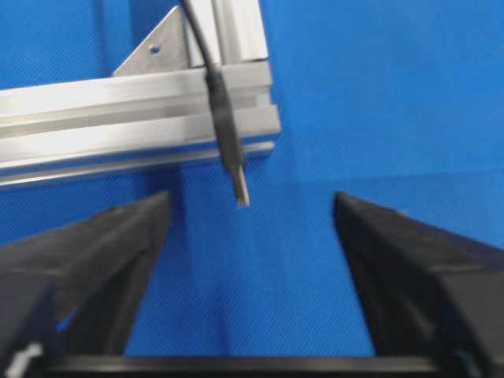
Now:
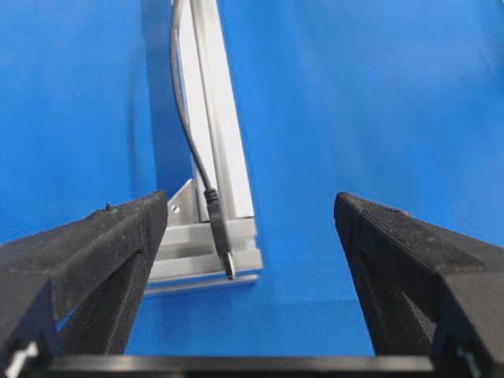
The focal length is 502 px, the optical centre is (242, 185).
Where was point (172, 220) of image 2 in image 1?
[149, 66]
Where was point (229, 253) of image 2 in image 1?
[233, 111]
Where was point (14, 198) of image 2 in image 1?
out of view
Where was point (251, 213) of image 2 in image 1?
[263, 53]
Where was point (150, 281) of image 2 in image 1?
[121, 152]
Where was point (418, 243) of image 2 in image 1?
on the gripper
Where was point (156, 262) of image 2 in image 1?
[128, 126]
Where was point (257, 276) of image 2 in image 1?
[272, 145]
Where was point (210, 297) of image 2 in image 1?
[209, 174]
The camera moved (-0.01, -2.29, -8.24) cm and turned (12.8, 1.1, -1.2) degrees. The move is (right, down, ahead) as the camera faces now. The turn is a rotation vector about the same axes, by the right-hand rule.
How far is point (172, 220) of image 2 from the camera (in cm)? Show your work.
Same point in image 1: (149, 66)
Lens distortion: small
Without the rotation = (149, 66) rotated by (-12.8, -1.1, 1.2) degrees = (143, 178)
Shift in y = 178 - 220 = -42 px
Pixels from centre = 178 - 185 = -7 px
Depth = (focal length * move down - pixels from centre * move ahead) / shift = (502 * (-2.29) - (-7) * (-8.24)) / (-42) = (-1149.58 - 57.68) / (-42) = -1207.26 / (-42) = 28.7 cm
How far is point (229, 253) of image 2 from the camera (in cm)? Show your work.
Same point in image 1: (233, 111)
Lens distortion: small
Without the rotation = (233, 111) rotated by (-12.8, -1.1, 1.2) degrees = (224, 223)
Shift in y = 223 - 253 = -30 px
Pixels from centre = 223 - 185 = 38 px
Depth = (focal length * move down - pixels from centre * move ahead) / shift = (502 * (-2.29) - 38 * (-8.24)) / (-30) = (-1149.58 - (-313.12)) / (-30) = -836.46 / (-30) = 27.9 cm
